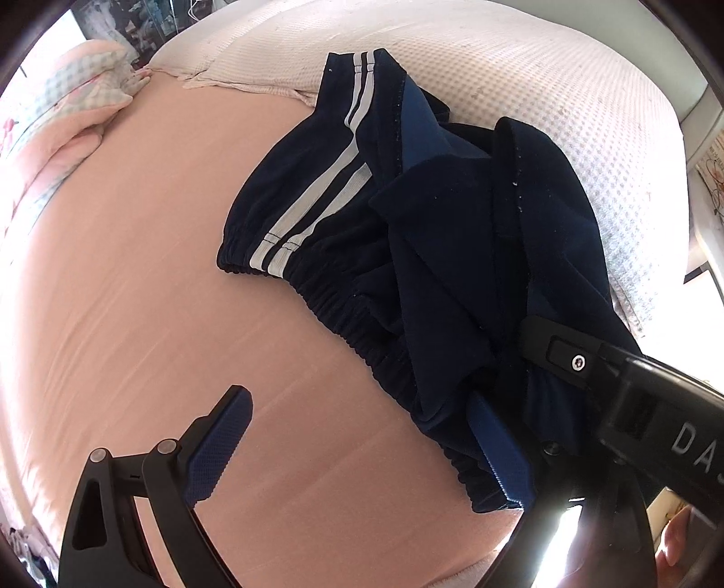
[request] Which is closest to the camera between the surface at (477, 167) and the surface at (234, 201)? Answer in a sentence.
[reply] That's the surface at (477, 167).
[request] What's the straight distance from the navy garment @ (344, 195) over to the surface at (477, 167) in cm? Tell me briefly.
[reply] Best guess: 7.4 cm.
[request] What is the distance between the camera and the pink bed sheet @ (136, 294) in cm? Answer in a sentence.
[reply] The pink bed sheet @ (136, 294) sits about 14.7 cm away.
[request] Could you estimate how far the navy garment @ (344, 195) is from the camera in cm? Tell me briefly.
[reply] Depth: 14.4 cm.
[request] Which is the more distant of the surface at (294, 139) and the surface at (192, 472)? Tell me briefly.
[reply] Probably the surface at (294, 139).
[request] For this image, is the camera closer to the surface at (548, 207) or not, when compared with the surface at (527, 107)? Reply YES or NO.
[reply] YES
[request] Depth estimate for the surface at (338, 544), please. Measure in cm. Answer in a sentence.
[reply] I'd say 11.0 cm.
